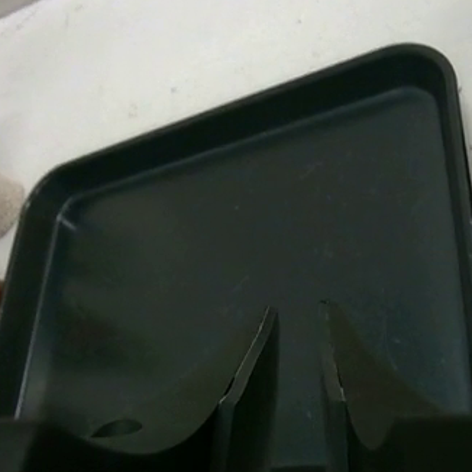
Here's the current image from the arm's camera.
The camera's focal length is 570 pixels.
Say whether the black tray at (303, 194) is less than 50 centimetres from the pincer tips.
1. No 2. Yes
2
